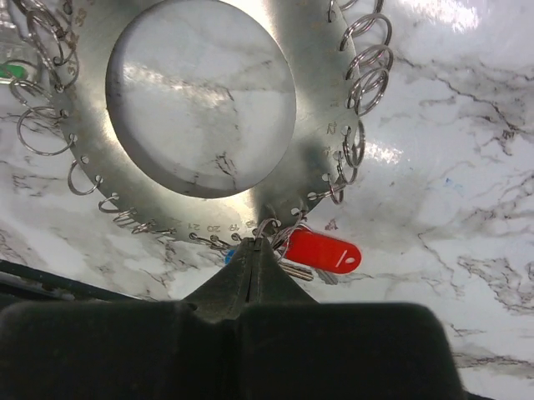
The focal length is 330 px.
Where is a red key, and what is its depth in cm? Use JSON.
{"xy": [315, 250], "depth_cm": 19.3}
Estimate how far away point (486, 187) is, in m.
0.168
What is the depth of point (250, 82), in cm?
14.9
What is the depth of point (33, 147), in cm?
17.3
